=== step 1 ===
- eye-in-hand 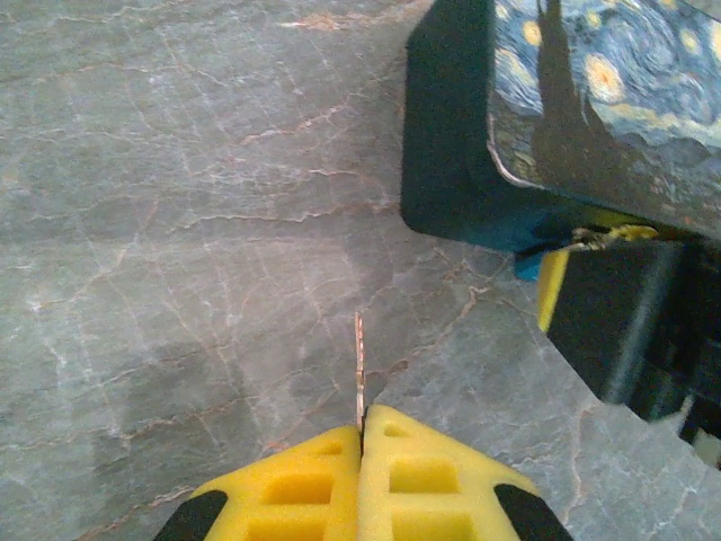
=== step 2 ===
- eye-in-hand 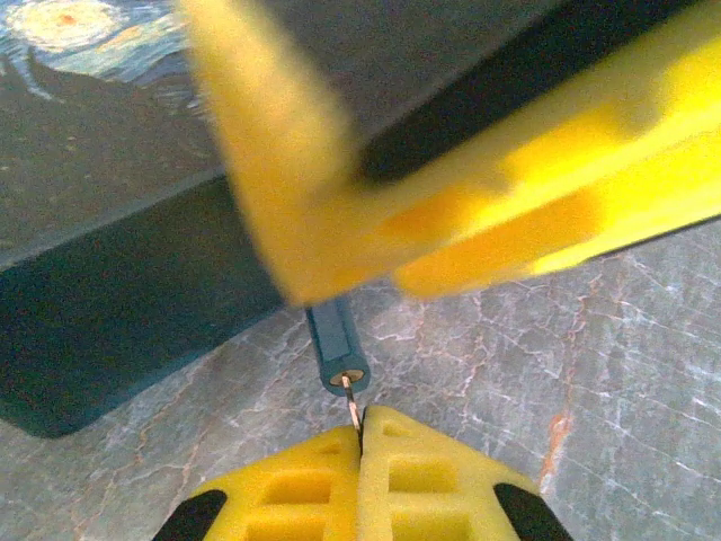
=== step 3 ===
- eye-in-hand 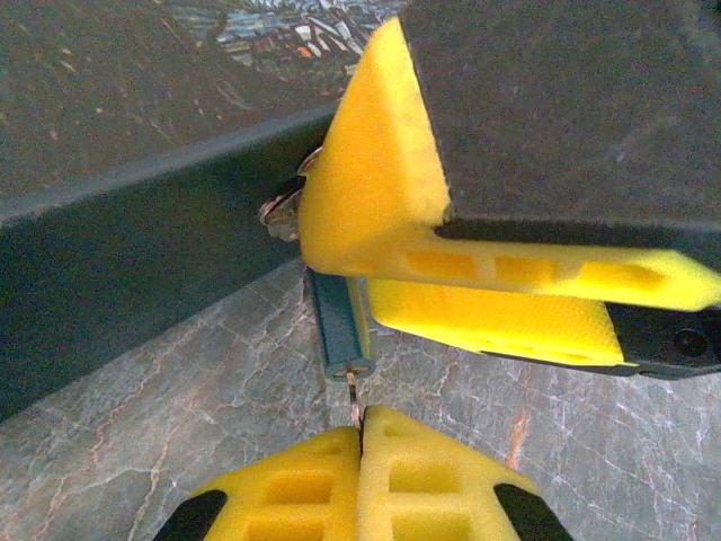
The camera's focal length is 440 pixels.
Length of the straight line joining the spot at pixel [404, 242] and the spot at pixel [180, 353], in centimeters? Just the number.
8.5
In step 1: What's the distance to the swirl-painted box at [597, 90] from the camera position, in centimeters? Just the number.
18.7
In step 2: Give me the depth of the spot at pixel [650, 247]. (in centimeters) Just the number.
19.5
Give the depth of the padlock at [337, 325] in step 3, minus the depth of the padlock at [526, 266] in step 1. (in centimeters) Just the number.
-14.6
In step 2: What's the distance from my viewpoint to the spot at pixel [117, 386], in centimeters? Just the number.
11.9
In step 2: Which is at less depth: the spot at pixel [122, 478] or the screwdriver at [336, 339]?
screwdriver at [336, 339]
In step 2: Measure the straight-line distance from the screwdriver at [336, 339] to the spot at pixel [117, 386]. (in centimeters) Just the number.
6.8
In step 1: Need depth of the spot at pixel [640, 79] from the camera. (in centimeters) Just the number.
20.0
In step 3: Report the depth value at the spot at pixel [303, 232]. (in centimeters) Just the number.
8.7
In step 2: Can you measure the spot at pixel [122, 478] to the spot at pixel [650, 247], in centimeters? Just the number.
21.9
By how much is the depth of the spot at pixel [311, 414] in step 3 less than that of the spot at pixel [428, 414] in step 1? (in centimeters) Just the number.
8.4
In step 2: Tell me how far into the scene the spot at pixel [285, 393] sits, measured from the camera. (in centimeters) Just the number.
13.7
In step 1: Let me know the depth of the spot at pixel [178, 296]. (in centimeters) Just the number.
17.9
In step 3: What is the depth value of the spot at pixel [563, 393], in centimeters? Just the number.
17.0
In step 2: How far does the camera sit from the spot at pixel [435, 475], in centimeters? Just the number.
6.5
